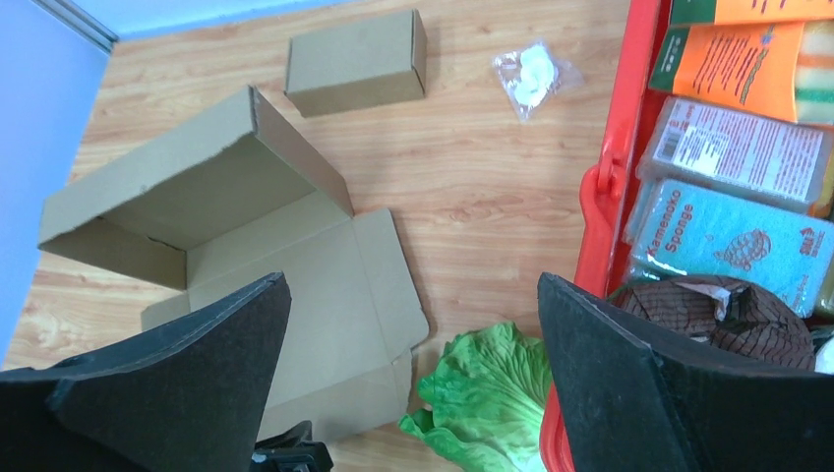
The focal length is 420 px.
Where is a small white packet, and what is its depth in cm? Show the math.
Position in the image: (534, 76)
Edges: (507, 91), (562, 61)
Apparent span = √((562 − 507)² + (91 − 61)²) = 63 px
Physical span ≈ 7.3 cm
Depth = focal length × physical span ÷ apparent span = 420 × 7.3 ÷ 63 = 48.7 cm
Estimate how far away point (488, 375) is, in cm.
34.3
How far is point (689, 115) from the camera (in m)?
0.32
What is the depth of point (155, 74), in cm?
72.9
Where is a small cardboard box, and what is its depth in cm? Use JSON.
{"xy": [218, 208], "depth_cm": 51.9}
